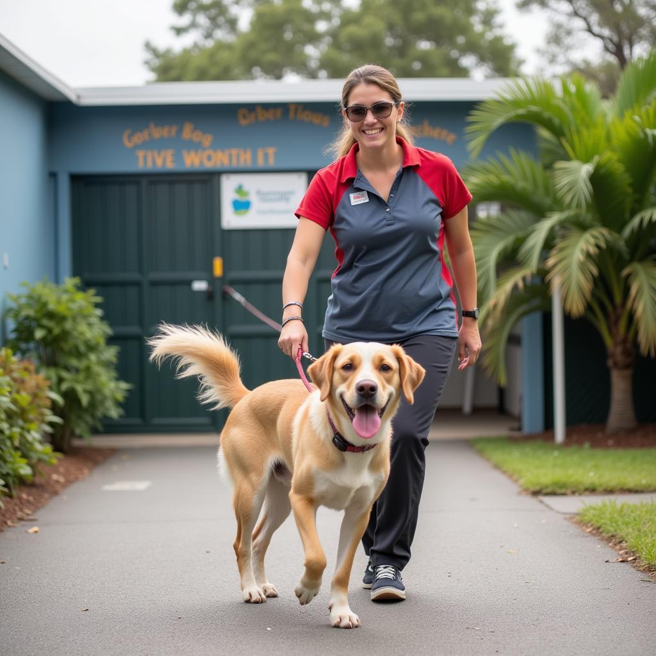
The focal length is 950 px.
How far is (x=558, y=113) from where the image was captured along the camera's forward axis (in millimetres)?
8961

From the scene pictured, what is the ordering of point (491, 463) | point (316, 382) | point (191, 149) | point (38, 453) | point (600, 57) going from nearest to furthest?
point (316, 382)
point (38, 453)
point (491, 463)
point (191, 149)
point (600, 57)

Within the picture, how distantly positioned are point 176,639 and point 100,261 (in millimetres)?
7194

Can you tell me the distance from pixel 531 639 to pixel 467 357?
1365 millimetres

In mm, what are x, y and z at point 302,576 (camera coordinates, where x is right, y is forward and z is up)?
(-100, 3750, -982)

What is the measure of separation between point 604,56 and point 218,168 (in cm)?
1995

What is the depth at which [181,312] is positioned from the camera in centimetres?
1042

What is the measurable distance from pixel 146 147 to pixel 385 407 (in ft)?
23.7

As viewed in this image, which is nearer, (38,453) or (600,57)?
(38,453)

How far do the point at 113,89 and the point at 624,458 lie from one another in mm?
6253

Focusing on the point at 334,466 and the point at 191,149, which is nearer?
the point at 334,466

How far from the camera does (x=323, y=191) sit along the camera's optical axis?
169 inches

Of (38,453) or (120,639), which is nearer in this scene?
(120,639)

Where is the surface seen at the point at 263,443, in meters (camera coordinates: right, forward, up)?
(-0.29, 4.23, -0.51)

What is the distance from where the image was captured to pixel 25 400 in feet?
21.9

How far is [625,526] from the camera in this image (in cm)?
534

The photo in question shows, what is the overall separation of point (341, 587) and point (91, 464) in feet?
17.4

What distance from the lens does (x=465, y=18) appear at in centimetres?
3088

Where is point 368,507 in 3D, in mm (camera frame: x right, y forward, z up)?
(167, 3898, -737)

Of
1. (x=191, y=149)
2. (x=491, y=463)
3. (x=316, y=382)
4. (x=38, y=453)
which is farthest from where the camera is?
(x=191, y=149)

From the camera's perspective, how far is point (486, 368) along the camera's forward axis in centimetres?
1174

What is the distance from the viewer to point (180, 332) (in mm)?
4602

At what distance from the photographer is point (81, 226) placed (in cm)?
1041
